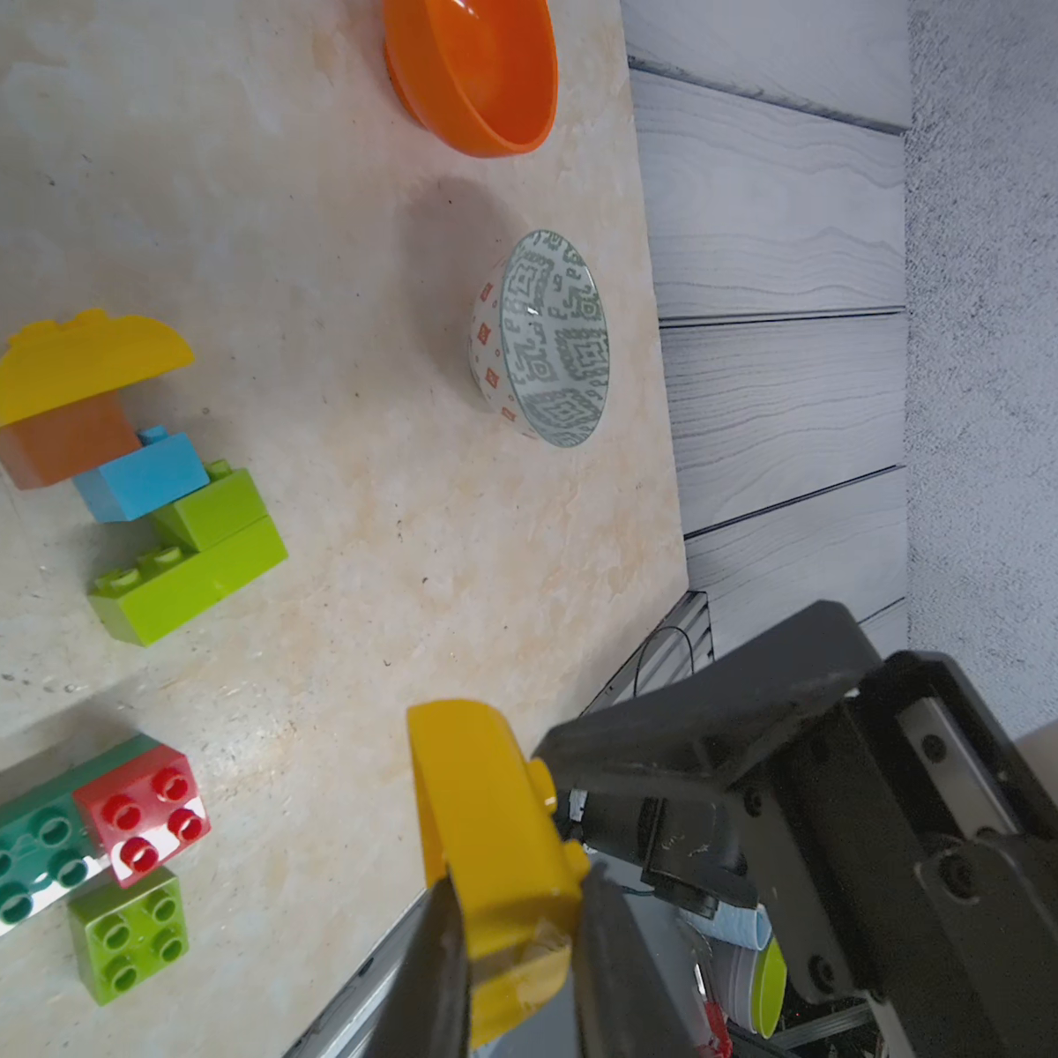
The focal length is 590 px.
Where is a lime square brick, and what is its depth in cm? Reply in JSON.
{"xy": [132, 936], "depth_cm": 21.3}
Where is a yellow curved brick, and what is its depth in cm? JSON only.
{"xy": [494, 826], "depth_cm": 8.3}
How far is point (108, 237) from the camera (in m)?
0.216
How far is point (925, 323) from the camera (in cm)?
51.8
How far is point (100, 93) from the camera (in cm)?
21.2
